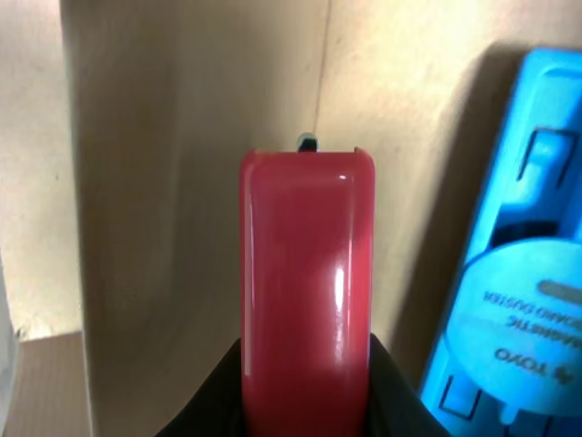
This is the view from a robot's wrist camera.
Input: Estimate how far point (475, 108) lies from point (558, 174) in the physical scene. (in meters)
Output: 0.03 metres
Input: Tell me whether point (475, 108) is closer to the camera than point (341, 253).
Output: no
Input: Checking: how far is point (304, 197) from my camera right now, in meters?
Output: 0.06 metres
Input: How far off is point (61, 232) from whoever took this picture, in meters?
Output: 0.19 metres
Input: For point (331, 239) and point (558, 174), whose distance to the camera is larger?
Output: point (558, 174)
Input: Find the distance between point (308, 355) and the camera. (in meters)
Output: 0.06 metres
